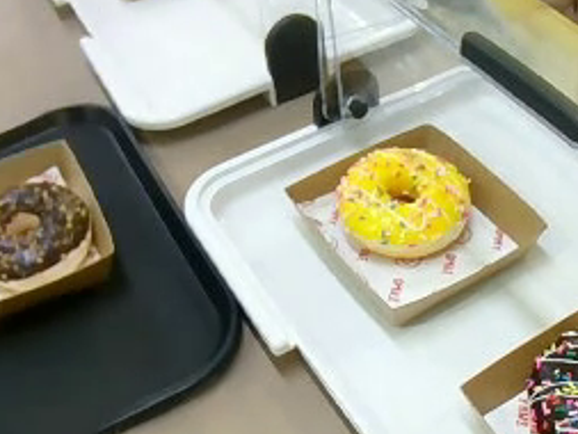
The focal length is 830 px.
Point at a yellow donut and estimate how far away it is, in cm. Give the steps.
Pixel: (403, 197)
Edges: (339, 203), (469, 203)
Apparent size = 469 - 339 = 130 px
True size ≈ 9.0 cm
Distance from the camera = focal length * true size / apparent size = 830 * 9.0 / 130 = 57.5 cm
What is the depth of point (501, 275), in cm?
56.4
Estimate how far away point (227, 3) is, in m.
0.835
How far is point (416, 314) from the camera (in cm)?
54.0
